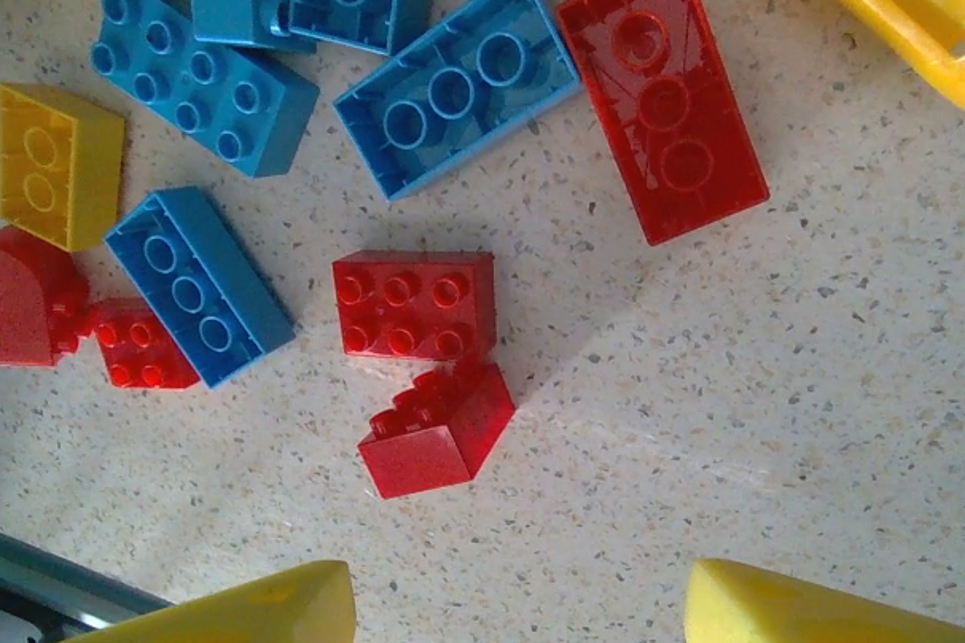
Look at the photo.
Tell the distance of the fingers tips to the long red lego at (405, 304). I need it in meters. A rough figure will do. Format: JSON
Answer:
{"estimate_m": 0.12}
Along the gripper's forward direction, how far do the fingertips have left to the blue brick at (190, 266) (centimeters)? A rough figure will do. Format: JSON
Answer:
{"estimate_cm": 14}
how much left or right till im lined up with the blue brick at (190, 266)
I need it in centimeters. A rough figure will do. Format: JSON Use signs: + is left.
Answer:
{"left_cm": 11}
